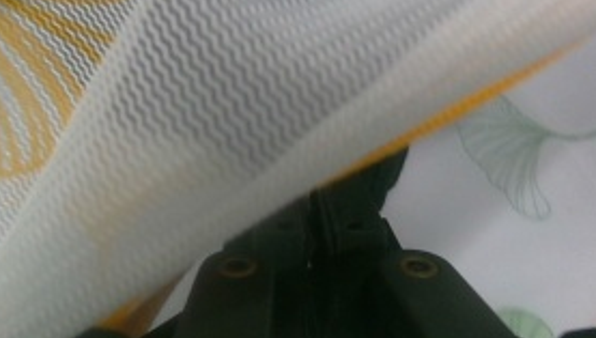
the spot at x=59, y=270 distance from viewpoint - 0.07 m
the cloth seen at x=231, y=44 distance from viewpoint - 0.08 m
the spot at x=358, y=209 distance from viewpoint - 0.08 m
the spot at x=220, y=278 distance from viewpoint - 0.07 m
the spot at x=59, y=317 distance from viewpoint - 0.07 m
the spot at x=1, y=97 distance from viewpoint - 0.08 m
